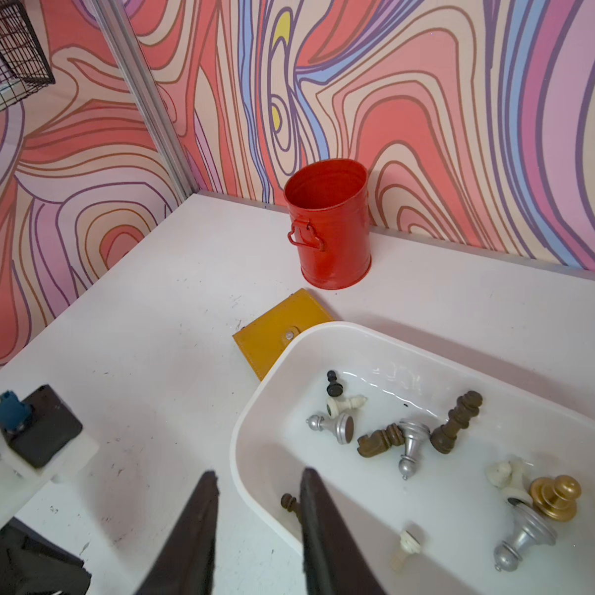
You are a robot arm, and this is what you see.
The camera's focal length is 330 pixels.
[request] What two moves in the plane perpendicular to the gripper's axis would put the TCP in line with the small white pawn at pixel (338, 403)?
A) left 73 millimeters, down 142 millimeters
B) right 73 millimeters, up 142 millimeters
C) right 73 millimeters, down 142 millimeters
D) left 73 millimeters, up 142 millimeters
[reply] C)
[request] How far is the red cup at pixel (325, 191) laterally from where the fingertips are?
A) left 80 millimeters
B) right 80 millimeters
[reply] B)
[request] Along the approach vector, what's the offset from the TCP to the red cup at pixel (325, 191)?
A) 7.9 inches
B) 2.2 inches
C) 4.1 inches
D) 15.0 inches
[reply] D)
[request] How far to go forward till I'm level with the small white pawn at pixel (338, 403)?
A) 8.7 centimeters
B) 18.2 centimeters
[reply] B)
